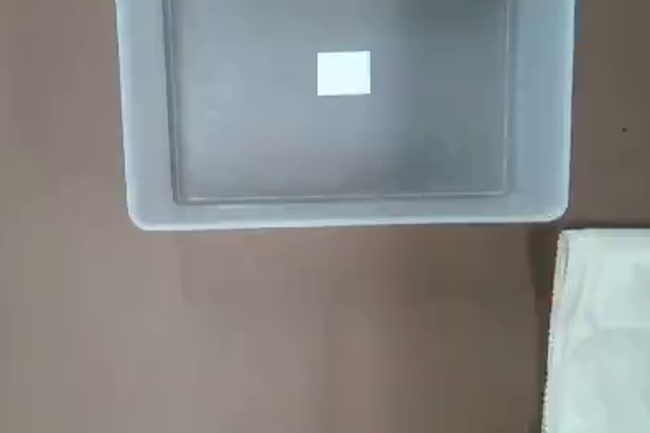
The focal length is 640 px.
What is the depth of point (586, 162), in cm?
55.9
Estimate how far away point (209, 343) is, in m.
0.59
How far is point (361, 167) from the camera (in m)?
0.56
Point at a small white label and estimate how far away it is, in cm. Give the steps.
Position in the image: (343, 73)
Opposite edges: (318, 73), (369, 73)
Apparent size = 369 - 318 = 51 px
Actual size ≈ 4.4 cm
Distance = focal length * actual size / apparent size = 640 * 4.4 / 51 = 55.2 cm
